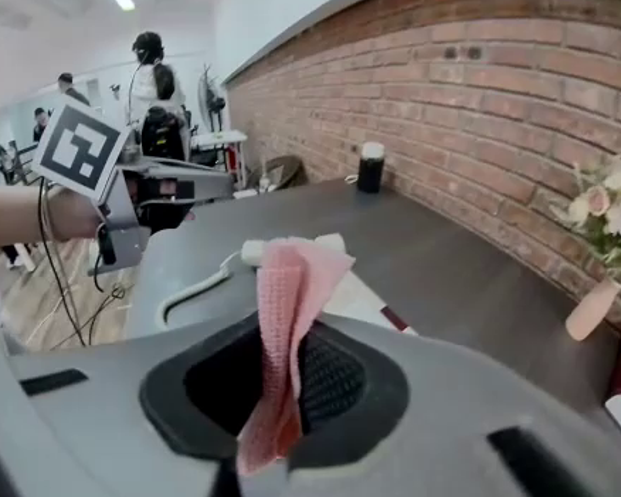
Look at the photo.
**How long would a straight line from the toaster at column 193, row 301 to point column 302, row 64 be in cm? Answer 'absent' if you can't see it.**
absent

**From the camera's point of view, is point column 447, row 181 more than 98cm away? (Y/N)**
N

